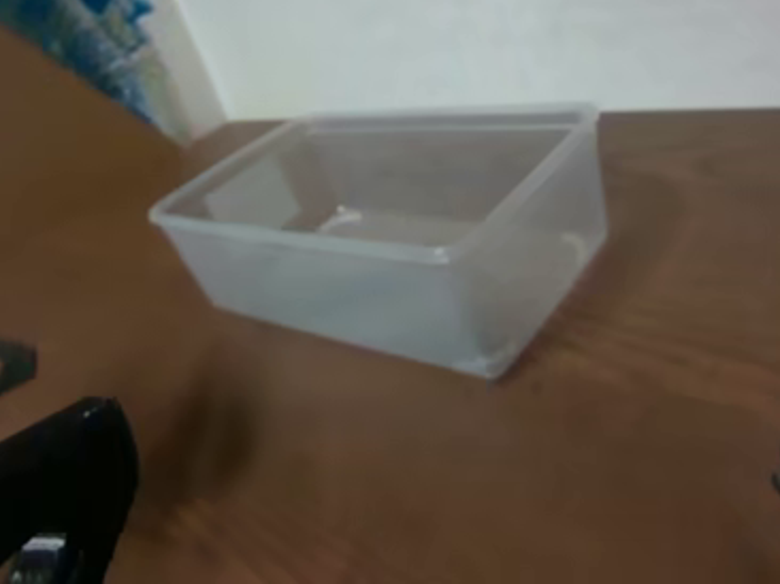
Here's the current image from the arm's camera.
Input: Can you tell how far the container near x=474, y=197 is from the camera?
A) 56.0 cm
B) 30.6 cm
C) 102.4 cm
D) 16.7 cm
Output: A
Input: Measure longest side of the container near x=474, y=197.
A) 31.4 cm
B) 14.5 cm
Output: A
